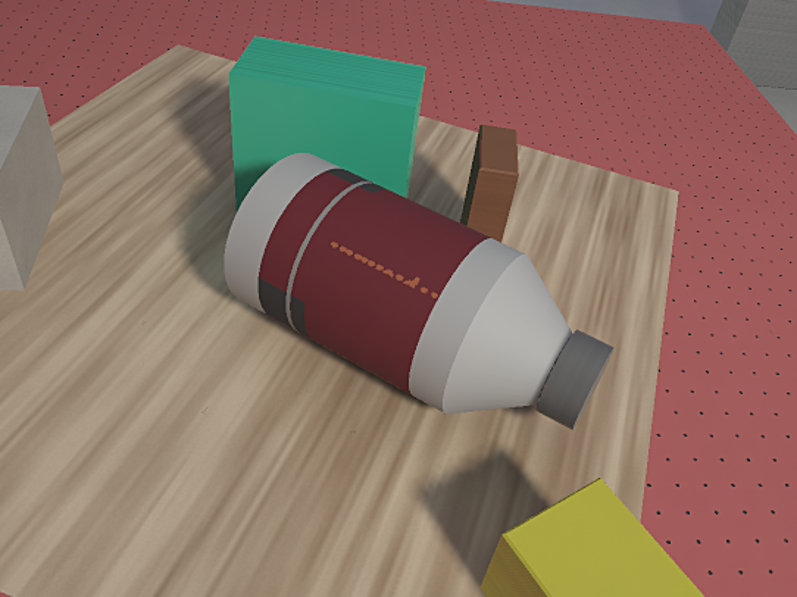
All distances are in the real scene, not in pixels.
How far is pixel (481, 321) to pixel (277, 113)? 13.1 cm
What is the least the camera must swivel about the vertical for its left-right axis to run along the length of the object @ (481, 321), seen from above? 32 deg
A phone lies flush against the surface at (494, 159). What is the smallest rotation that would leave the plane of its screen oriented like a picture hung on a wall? 90 deg
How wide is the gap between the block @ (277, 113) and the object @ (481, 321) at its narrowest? 1.6 cm
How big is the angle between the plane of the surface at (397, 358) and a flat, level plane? 85 deg
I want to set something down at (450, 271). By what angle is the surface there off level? 20 deg
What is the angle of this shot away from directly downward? 47 deg
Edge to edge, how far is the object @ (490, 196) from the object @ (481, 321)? 2.3 cm
